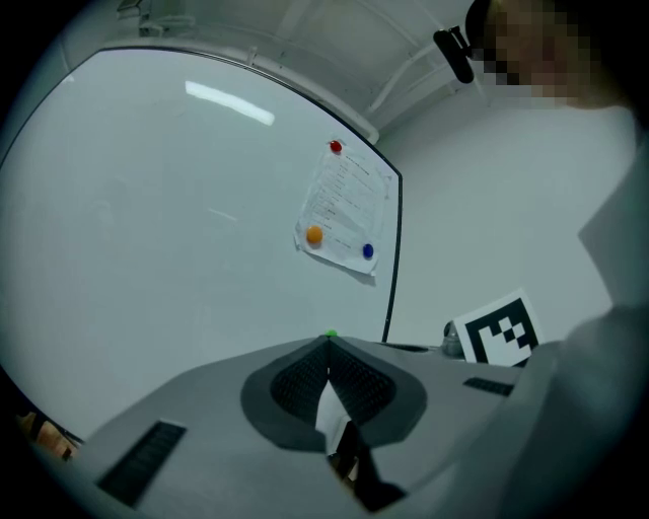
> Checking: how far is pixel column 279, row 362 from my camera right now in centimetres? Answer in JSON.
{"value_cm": 7.0}
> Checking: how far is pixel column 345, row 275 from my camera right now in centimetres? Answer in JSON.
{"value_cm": 28.8}
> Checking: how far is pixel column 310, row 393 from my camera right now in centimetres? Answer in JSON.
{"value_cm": 8.0}
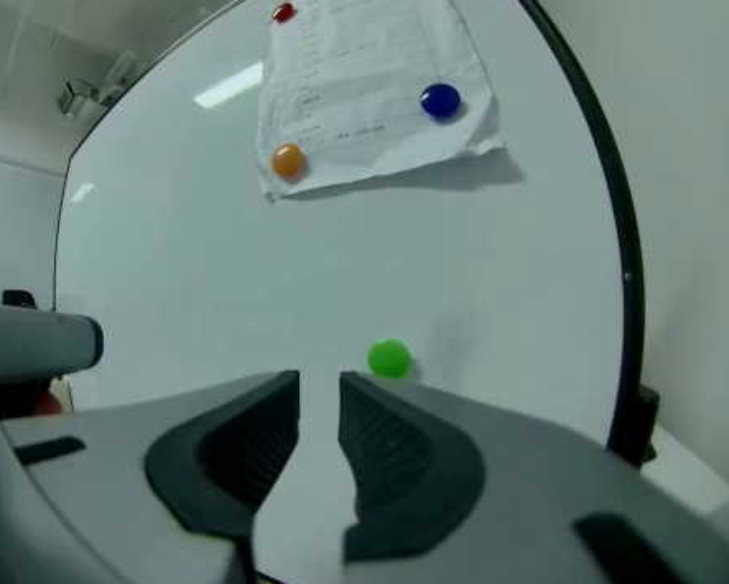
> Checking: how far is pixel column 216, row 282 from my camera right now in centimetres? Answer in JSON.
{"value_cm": 21.9}
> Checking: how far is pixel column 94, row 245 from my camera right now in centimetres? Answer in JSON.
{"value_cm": 30.5}
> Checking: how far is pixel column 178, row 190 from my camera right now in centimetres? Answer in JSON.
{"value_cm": 23.0}
